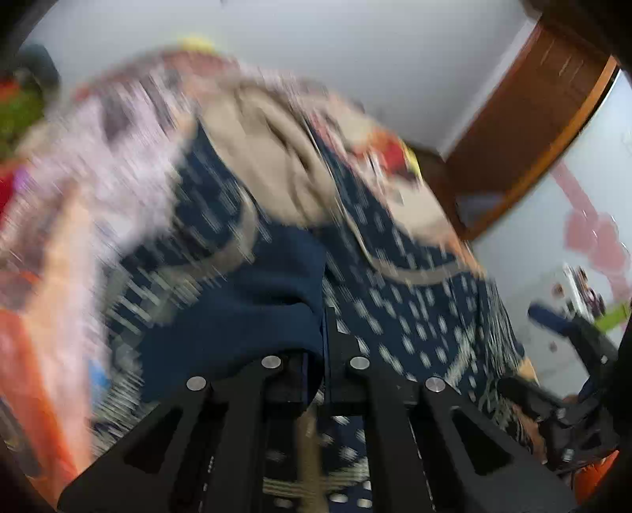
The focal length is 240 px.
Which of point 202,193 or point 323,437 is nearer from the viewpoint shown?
point 323,437

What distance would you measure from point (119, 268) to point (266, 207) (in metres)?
0.173

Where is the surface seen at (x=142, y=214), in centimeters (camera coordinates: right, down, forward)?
(-19.7, -4.5, 22.0)

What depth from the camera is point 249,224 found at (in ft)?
0.707

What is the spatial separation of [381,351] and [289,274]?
0.113m

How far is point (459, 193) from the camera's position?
1.732 meters

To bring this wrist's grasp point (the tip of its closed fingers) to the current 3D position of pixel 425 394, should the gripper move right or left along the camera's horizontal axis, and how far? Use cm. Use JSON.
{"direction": "right", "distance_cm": 3.5}

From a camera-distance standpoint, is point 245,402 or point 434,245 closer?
point 245,402

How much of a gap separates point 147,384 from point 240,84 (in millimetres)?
399

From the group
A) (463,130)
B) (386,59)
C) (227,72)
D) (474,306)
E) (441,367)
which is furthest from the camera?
(463,130)

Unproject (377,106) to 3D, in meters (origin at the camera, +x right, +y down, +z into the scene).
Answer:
(0.422, -1.042, 1.444)

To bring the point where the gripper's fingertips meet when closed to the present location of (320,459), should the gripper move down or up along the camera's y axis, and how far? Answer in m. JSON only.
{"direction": "down", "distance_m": 0.123}

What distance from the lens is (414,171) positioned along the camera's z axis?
1.367 feet

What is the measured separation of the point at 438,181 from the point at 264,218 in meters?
1.895

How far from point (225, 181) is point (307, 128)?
143mm

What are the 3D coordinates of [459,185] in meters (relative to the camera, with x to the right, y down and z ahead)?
(1.237, -0.598, 1.781)

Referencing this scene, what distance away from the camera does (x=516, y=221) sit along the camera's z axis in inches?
36.68

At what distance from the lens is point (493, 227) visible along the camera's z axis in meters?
1.070

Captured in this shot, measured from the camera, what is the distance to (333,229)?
24.1 centimetres

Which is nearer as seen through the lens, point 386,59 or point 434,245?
point 434,245

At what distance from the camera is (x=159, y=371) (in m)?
0.127

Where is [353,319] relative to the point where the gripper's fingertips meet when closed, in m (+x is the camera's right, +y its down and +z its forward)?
(0.034, 0.027, 0.089)

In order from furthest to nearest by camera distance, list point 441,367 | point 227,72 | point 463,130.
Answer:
1. point 463,130
2. point 227,72
3. point 441,367

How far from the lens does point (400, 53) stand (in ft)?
3.507

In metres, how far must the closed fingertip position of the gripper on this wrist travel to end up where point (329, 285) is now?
0.108

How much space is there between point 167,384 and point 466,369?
280 mm

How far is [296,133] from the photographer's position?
0.271m
